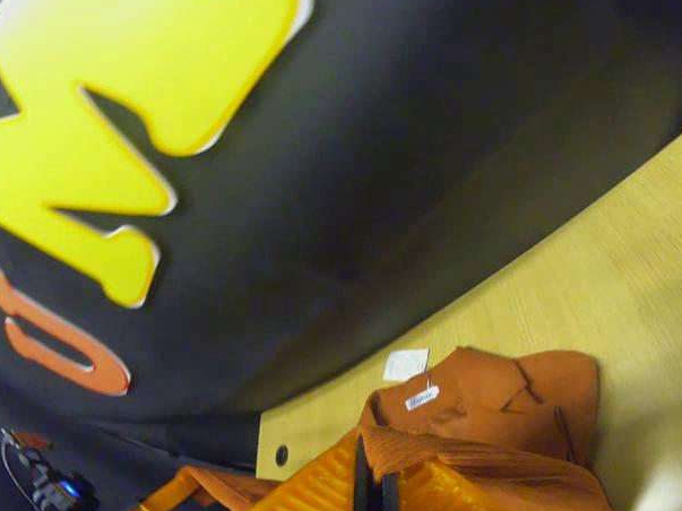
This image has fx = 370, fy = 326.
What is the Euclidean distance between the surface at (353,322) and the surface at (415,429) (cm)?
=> 17.3
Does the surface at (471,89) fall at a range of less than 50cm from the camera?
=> yes
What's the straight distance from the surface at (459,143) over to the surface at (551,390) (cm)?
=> 26.1
